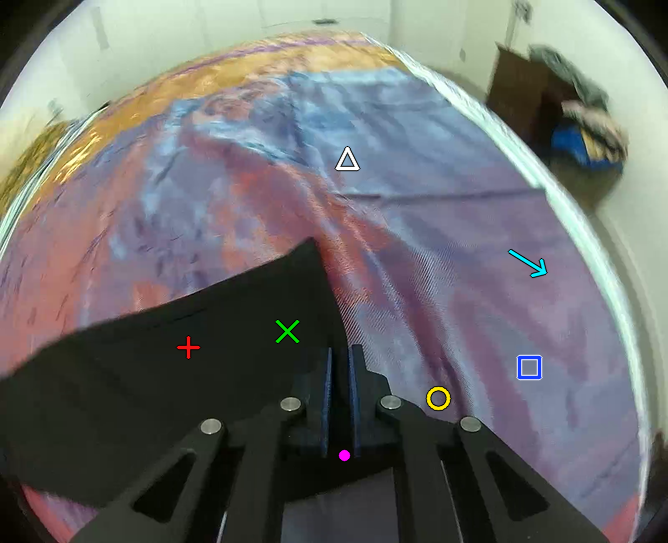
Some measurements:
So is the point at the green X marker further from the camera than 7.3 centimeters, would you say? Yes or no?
Yes.
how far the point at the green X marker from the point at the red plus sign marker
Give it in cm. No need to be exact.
Just about 6 centimeters.
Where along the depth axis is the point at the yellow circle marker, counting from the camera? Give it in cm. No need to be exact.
The camera is 11 centimeters from the point at the yellow circle marker.
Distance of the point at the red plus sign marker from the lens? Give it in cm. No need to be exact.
It's roughly 11 centimeters from the lens.
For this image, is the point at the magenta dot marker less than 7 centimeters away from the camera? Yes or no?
No.
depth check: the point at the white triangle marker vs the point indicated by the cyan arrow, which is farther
The point at the white triangle marker is deeper.
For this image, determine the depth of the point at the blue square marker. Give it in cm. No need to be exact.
Close to 11 centimeters.
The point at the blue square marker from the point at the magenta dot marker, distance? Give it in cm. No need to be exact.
Estimated: 11 centimeters.
